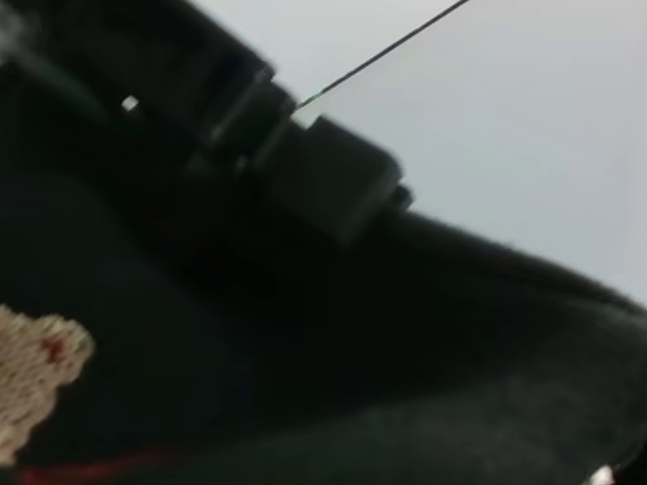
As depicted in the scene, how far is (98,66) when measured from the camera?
17.5 cm

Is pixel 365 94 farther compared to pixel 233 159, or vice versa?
pixel 365 94

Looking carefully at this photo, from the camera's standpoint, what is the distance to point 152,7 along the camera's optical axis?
0.173m

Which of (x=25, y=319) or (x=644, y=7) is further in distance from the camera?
(x=644, y=7)

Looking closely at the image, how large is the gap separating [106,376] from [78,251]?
1.02 inches

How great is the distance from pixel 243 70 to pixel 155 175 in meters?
0.026

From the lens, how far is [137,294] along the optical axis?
16.5 centimetres

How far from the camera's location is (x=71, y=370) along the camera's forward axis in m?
0.157

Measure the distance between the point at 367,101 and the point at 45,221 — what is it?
719 millimetres

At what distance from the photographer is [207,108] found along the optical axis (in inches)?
6.63

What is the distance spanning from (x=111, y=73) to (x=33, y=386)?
56 millimetres

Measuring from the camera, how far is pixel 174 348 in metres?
0.158

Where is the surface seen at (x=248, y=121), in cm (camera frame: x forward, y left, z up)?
(16.9, 1.3, 2.0)

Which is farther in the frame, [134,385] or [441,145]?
[441,145]

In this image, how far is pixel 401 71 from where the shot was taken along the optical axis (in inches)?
35.09

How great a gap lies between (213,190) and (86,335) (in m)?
0.034

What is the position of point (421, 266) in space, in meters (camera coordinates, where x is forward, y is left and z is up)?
(0.159, -0.016, -0.004)

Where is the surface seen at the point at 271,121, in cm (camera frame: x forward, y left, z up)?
(17.3, 0.9, 2.1)

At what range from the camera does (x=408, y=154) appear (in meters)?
0.837

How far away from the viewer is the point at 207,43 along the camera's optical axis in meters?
0.170
